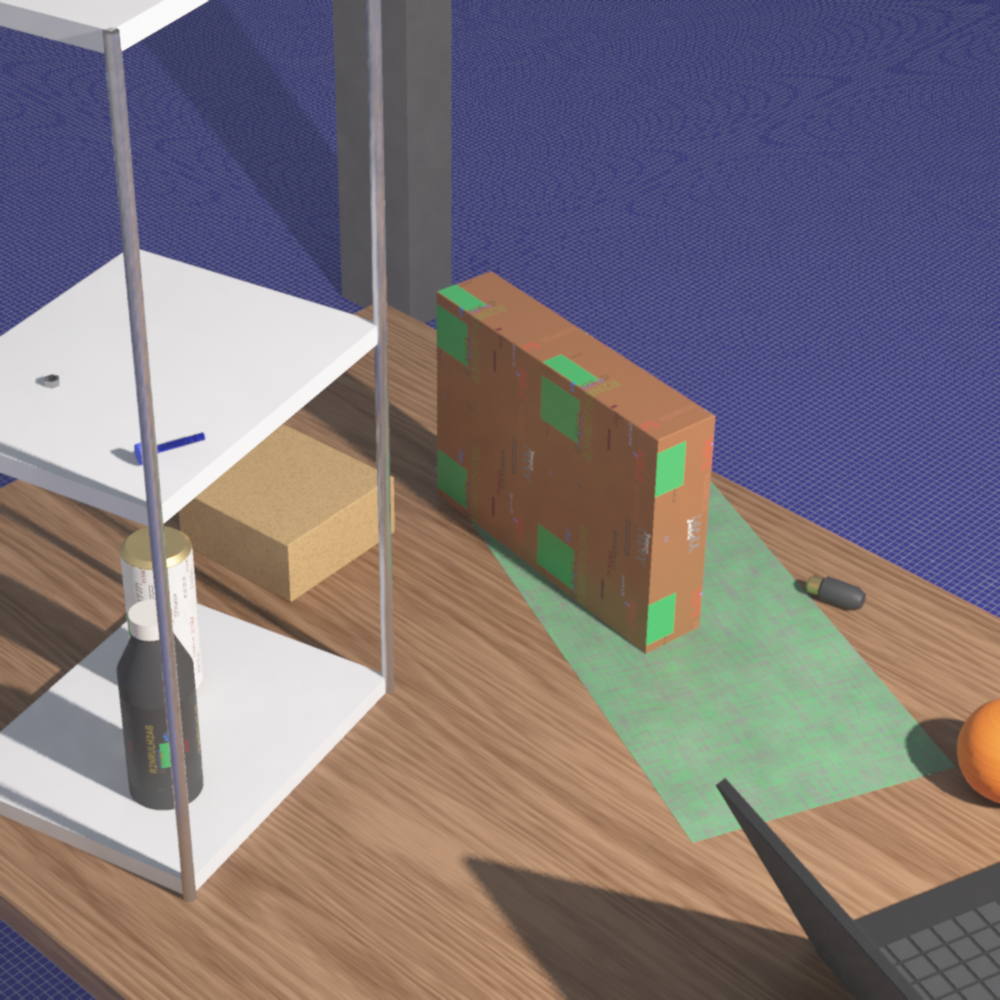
Input: Give me the direct distance from the bolt located at x=170, y=445 to the plug located at x=836, y=592. I need it in meters.
Output: 0.7
Input: Is the box located at x=573, y=459 nearer the camera than the surface at x=917, y=928, or is it the reverse?
Output: surface at x=917, y=928
Input: What's the depth to the bolt located at x=170, y=445 in meters?
Output: 1.5
Input: how far between the bottle located at x=151, y=714 and the box located at x=573, y=459
I need it in meters.
Output: 0.4
Input: From the camera, how far is the plug located at x=836, y=592 in meters?
Output: 1.9
Input: What's the depth of the bottle located at x=151, y=714 in this frame in meters?
Output: 1.6
